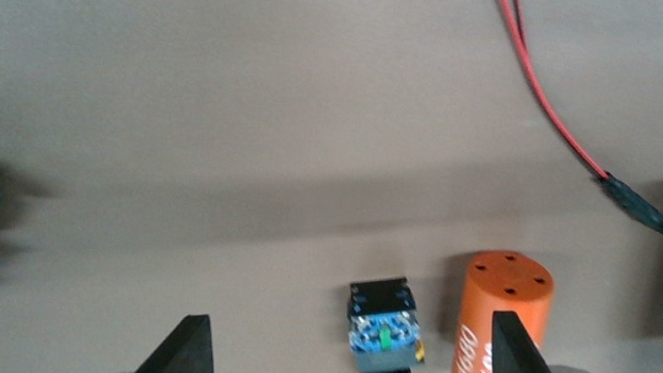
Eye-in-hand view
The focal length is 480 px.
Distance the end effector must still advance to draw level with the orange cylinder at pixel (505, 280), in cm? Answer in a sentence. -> The axial distance from the jaws to the orange cylinder at pixel (505, 280) is 7.8 cm.
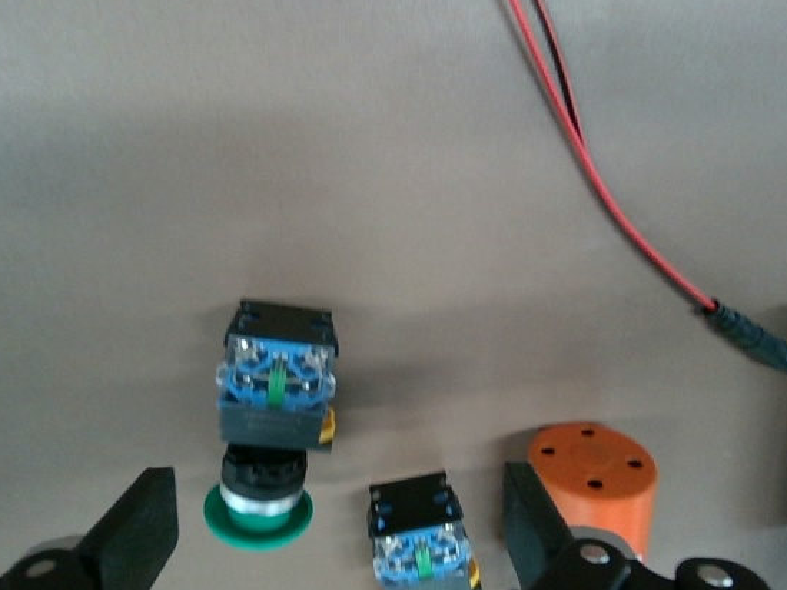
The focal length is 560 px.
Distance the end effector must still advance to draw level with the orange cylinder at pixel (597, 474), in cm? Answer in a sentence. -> The axial distance from the jaws to the orange cylinder at pixel (597, 474) is 3.1 cm.
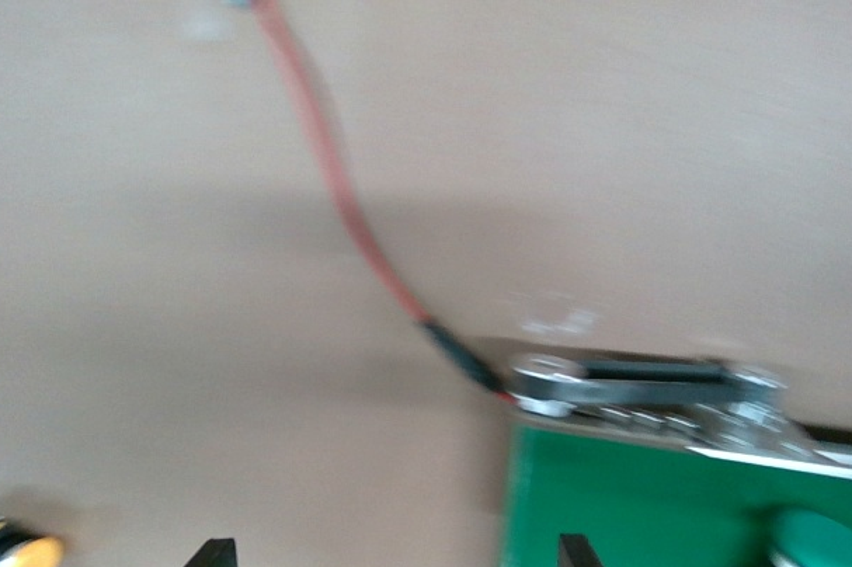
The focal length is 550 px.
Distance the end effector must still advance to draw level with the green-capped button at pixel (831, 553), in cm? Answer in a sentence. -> The axial distance from the jaws to the green-capped button at pixel (831, 553) is 7.0 cm.
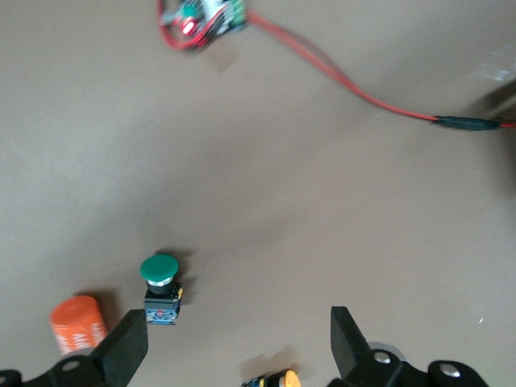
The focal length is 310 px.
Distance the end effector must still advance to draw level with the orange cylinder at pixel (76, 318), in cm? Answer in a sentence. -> The axial distance from the jaws to the orange cylinder at pixel (76, 318) is 16.9 cm.
